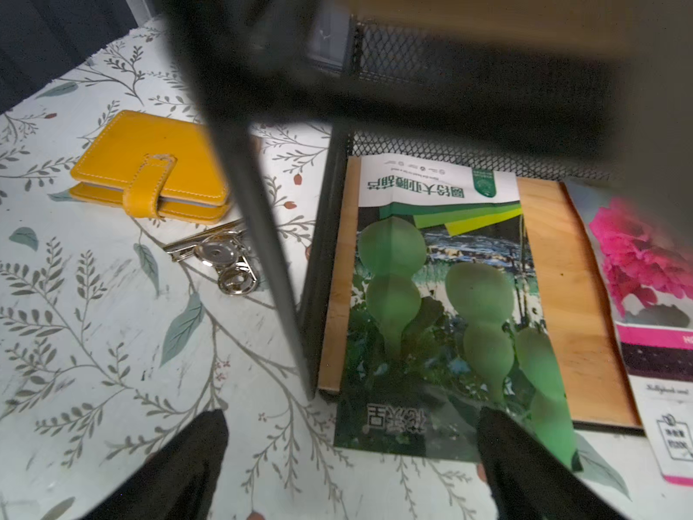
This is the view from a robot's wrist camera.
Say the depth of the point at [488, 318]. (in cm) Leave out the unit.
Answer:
17.1
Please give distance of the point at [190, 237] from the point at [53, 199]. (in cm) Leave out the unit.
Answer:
10.6
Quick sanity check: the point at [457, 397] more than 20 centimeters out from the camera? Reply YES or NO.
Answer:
NO
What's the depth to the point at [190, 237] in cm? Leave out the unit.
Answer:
19.2
